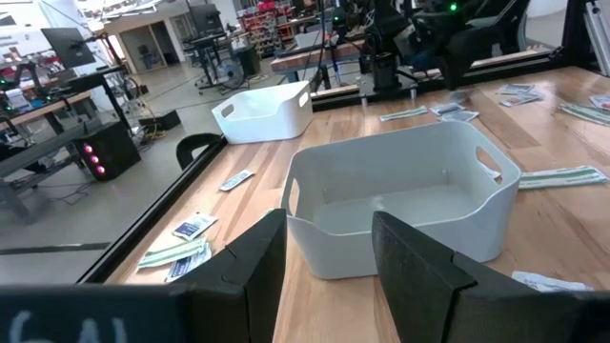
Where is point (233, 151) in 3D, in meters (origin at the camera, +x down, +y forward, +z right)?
(-0.048, 0.655, -0.158)

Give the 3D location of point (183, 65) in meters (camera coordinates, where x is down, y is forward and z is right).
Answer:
(-1.653, 4.645, -1.878)

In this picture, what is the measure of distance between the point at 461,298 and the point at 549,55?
0.780 m

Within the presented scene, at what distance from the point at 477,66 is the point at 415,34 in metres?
0.264

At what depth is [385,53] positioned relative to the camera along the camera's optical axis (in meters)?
0.658

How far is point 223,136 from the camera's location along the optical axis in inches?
27.35

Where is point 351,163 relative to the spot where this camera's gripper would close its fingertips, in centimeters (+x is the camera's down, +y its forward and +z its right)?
(-3.2, 26.3, 4.2)

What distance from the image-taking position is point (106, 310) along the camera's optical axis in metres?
0.034

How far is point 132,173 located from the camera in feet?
10.226

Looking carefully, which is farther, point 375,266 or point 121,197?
point 121,197

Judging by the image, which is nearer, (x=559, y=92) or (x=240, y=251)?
(x=240, y=251)

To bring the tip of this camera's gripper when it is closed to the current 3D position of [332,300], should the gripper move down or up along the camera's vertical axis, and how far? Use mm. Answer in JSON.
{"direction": "down", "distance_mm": 94}

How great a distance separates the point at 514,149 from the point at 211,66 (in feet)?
13.428

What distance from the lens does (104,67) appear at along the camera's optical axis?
3.058 m

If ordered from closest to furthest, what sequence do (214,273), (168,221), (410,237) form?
1. (214,273)
2. (410,237)
3. (168,221)

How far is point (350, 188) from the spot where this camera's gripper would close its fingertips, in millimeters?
282

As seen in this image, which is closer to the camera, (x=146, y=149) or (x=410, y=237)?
(x=410, y=237)

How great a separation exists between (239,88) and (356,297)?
12.372 ft

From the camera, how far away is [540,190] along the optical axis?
0.331 metres

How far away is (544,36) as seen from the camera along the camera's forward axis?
0.647m

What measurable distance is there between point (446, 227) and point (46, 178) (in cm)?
457.1

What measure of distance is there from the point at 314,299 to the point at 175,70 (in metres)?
4.954

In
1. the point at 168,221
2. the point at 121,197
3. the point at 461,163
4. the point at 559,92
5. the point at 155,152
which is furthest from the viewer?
the point at 155,152

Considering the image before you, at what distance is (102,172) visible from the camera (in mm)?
3019

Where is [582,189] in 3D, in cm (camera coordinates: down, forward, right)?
(1.5, 31.7, 28.6)

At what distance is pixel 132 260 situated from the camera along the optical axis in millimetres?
404

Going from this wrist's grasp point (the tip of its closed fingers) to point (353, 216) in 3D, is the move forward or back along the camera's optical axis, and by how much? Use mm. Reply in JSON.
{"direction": "forward", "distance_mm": 258}
